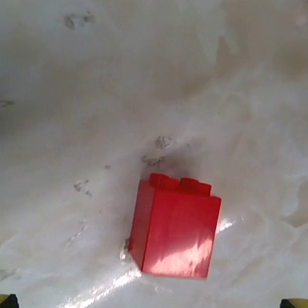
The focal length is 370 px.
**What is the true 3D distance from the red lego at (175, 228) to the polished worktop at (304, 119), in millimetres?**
103 millimeters

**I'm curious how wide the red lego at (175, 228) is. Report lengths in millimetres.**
41 millimeters

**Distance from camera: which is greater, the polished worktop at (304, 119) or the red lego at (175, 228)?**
the polished worktop

